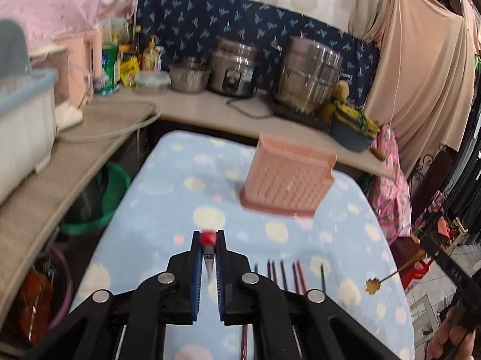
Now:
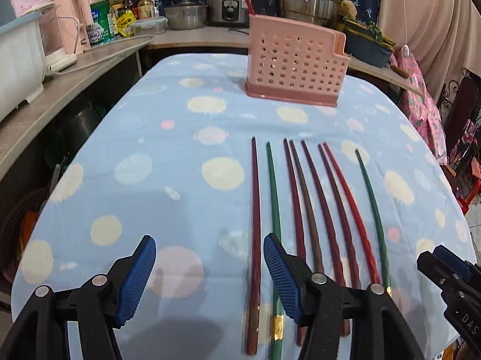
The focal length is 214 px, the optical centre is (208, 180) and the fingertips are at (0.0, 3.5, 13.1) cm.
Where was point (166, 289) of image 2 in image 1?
out of view
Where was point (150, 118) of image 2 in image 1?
[162, 227]
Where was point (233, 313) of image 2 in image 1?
out of view
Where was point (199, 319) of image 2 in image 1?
out of view
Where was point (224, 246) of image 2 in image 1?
[224, 344]
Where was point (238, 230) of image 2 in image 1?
[233, 334]
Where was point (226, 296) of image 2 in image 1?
out of view
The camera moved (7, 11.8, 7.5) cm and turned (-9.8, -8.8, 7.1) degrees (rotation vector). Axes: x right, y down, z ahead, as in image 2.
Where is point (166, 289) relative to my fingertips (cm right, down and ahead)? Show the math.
Same point in image 1: out of view, so can't triangulate
Estimated depth ~ 15.2 cm
Right of the camera ~ -3.3 cm
Down from the camera ~ 8.6 cm
Offset = (right, down, depth) - fingertips = (-3.3, 8.6, 15.2) - (0.0, 3.5, 13.1) = (-3.3, 5.1, 2.1) cm
If I closed now, would that point be between the fingertips? no
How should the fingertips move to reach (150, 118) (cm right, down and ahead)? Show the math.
Same point in image 1: (162, 227)
Lens distortion: too large to triangulate
Estimated depth ~ 30.0 cm
Right of the camera ~ -8.6 cm
Down from the camera ~ -9.3 cm
Offset = (right, down, depth) - fingertips = (-8.6, -9.3, 30.0) - (0.0, 3.5, 13.1) = (-8.6, -12.8, 16.9) cm
If I closed now, would that point be between the fingertips? no
